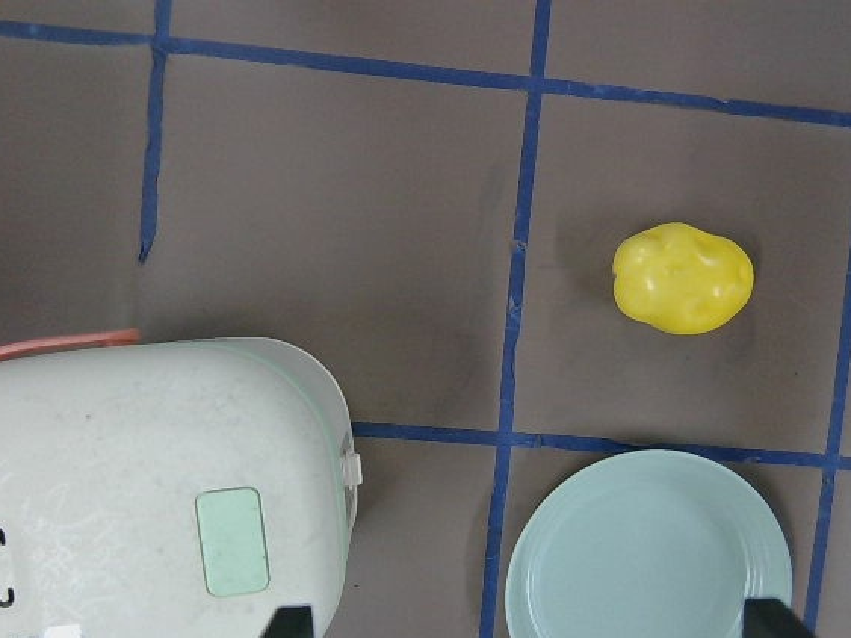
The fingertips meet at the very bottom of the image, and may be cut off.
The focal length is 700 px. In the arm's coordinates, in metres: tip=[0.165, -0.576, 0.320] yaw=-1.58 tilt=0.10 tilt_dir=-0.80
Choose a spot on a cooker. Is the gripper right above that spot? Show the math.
Cooker: at (151, 514)
Where the gripper would land: (459, 436)
Error right in the picture ≈ -0.136 m
Error up in the picture ≈ -0.005 m
Picture right, in the arm's axes = (cos(yaw), sin(yaw)) = (cos(-1.58), sin(-1.58)) = (-0.009, -1.000)
Picture up, in the arm's axes = (-sin(yaw), cos(yaw)) = (1.000, -0.009)
Move = error right × picture right + error up × picture up = -0.136 × (-0.009, -1.000) + (-0.005) × (1.000, -0.009) = (-0.004, 0.136) m
Target = tip + move = (0.165, -0.576) + (-0.004, 0.136) = (0.161, -0.440) m
Length of the move = √((-0.004)² + 0.136²) = 0.136 m
Lined up (within 0.02 m)? 0.136 ≥ 0.02, so no
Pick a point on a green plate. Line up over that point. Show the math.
Green plate: at (649, 590)
Where the gripper would land: (459, 436)
Error right in the picture ≈ 0.131 m
Error up in the picture ≈ -0.113 m
Picture right, in the arm's axes = (cos(yaw), sin(yaw)) = (cos(-1.58), sin(-1.58)) = (-0.009, -1.000)
Picture up, in the arm's axes = (-sin(yaw), cos(yaw)) = (1.000, -0.009)
Move = error right × picture right + error up × picture up = 0.131 × (-0.009, -1.000) + (-0.113) × (1.000, -0.009) = (-0.114, -0.130) m
Target = tip + move = (0.165, -0.576) + (-0.114, -0.130) = (0.051, -0.706) m
Length of the move = √((-0.114)² + (-0.130)²) = 0.173 m
Lined up before moving (within 0.02 m)? 0.173 ≥ 0.02, so no
